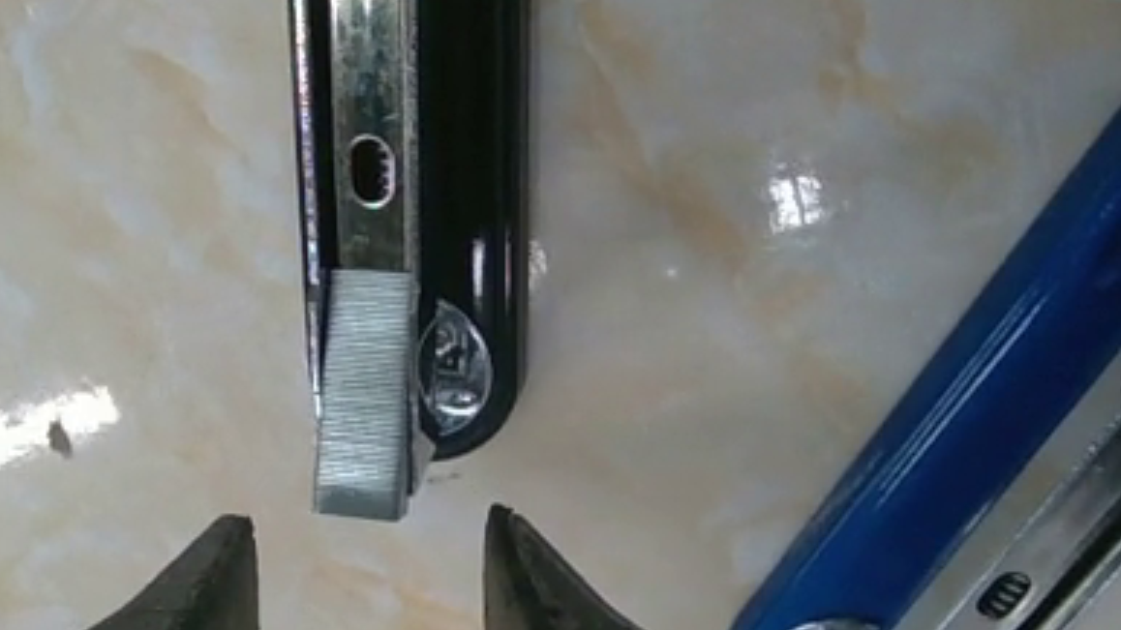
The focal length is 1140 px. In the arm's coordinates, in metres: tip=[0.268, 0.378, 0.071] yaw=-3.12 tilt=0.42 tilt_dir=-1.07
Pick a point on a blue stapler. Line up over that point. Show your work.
Blue stapler: at (1099, 317)
Where the gripper would land: (394, 477)
Gap right in the image ≈ 0.095 m
Gap up in the image ≈ 0.023 m
Image right, in the arm's axes = (cos(yaw), sin(yaw)) = (cos(-3.12), sin(-3.12)) = (-1.000, -0.022)
Image up, in the arm's axes = (-sin(yaw), cos(yaw)) = (0.022, -1.000)
Move = gap right × image right + gap up × image up = 0.095 × (-1.000, -0.022) + 0.023 × (0.022, -1.000) = (-0.094, -0.025) m
Goal = tip + move = (0.268, 0.378) + (-0.094, -0.025) = (0.174, 0.353) m
Length of the move = √((-0.094)² + (-0.025)²) = 0.097 m
Lined up before the move (within 0.02 m)? 0.097 ≥ 0.02, so no
